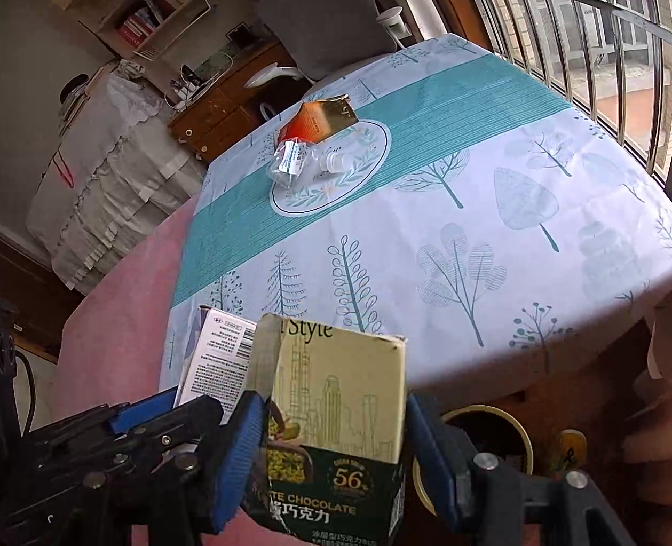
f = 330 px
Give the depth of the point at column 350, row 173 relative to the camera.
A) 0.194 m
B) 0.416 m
B)

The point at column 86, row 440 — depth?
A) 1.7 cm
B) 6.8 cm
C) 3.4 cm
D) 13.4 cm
D)

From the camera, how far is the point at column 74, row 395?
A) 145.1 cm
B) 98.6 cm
B)

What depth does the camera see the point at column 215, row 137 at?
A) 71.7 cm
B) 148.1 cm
B)

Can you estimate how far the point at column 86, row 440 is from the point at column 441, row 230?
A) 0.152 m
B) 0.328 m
B)

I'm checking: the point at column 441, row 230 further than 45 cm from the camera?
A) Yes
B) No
B)

